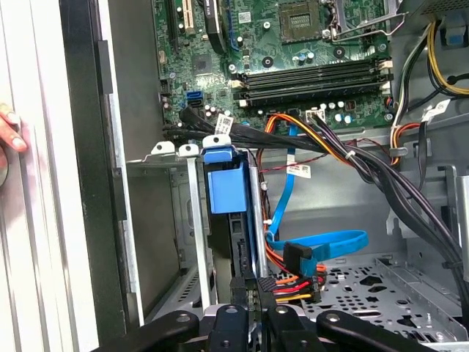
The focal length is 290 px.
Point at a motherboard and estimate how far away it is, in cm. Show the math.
Position in the image: (248, 60)
Edges: (158, 64), (391, 64)
Size in the image = 391 − 158 = 233 px
Real size ≈ 24.2 cm
Depth = focal length × real size ÷ size in the image = 290 × 24.2 ÷ 233 = 30.1 cm
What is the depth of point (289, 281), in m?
0.17
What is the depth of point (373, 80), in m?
0.29
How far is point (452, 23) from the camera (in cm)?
29.4
